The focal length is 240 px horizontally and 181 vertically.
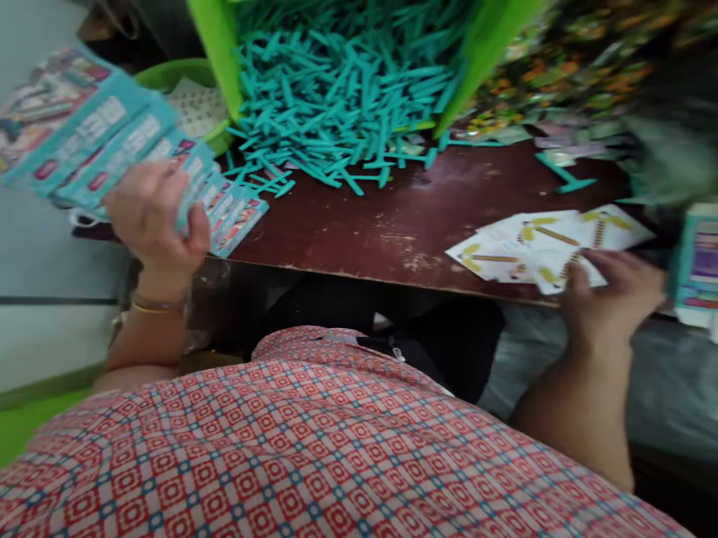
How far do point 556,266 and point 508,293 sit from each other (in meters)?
0.090

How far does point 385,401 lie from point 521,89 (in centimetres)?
72.9

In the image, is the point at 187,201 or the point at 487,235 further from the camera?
the point at 487,235

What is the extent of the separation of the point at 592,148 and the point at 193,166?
2.344ft

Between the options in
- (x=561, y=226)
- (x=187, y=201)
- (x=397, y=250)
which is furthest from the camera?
(x=561, y=226)

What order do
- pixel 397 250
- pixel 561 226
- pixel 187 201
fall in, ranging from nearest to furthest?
pixel 187 201 → pixel 397 250 → pixel 561 226

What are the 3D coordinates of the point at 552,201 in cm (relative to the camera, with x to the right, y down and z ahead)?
(32.6, -16.2, 55.7)

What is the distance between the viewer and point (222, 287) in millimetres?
701

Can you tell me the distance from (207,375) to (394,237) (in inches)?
16.72

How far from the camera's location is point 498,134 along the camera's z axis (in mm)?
578

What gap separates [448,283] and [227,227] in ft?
1.429

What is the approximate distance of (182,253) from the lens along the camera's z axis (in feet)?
0.607

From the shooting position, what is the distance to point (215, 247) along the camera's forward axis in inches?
16.01

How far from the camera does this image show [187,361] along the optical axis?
21.77 inches

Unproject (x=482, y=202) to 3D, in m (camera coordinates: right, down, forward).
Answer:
(0.216, -0.166, 0.539)

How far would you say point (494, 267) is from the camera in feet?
1.666

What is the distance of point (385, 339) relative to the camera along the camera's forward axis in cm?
42.2

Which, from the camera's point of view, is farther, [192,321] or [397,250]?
[192,321]

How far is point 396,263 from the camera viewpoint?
488 millimetres

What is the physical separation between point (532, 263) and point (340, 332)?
36.7cm

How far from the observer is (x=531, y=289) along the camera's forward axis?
0.531m

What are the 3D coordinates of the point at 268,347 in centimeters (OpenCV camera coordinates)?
(-15.5, 18.3, 39.1)

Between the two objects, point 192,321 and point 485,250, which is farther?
point 192,321
